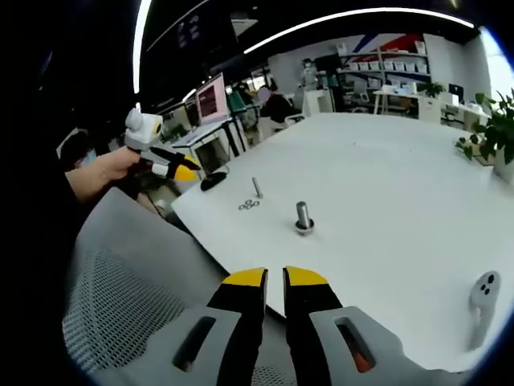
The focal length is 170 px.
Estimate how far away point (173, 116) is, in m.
4.337
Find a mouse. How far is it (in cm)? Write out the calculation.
Location: (217, 177)
Endpoints: (200, 187), (223, 172)
Size in pixels = √((223 − 200)² + (187 − 172)²) = 27 px
True size ≈ 10.7 cm
Depth = focal length × true size / size in pixels = 170 × 10.7 / 27 = 67.4 cm
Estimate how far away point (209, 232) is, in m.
0.407
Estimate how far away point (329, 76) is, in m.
3.182
